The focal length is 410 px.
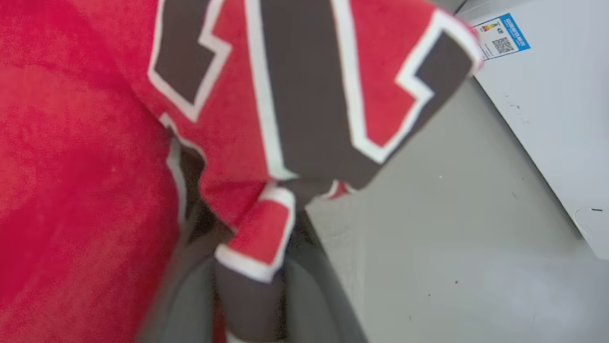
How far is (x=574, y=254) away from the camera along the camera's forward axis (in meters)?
0.986

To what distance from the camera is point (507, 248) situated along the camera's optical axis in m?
0.884

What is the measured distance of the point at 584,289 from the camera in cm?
99.2

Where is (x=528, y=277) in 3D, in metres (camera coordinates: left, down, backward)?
(-0.462, 0.220, -0.909)

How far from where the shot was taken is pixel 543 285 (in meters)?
0.929

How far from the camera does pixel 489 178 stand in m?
0.857

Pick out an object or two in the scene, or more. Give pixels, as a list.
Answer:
- pale floor (459, 312)
- white washing machine (584, 114)

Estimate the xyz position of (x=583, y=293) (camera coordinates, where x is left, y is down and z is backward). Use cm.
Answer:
(-62.0, 27.2, -98.7)

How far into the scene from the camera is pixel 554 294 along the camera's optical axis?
0.942m

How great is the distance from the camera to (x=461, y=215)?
0.811 meters

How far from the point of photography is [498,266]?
0.866 metres
